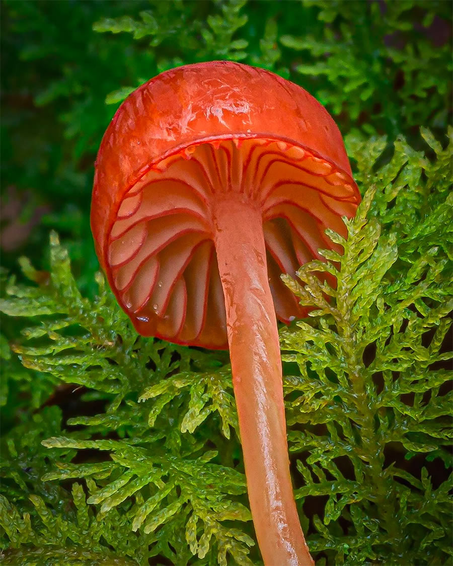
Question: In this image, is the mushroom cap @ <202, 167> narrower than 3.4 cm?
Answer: yes

